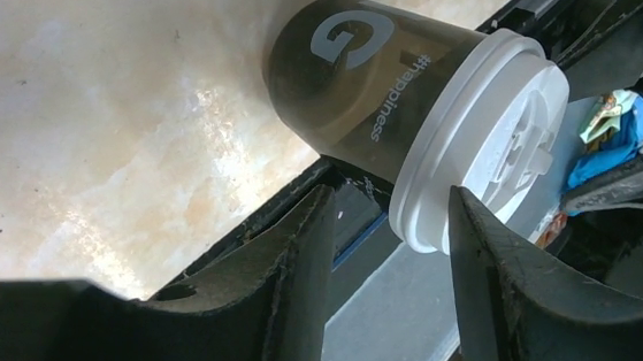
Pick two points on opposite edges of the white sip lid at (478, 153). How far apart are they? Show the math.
Actual size ≈ 7.7 cm
Edge pixels: (413, 248), (545, 57)
Apparent size = √((545 - 413)² + (248 - 57)²) = 232 px
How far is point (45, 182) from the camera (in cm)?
15.9
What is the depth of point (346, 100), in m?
0.171
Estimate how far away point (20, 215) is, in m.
0.158
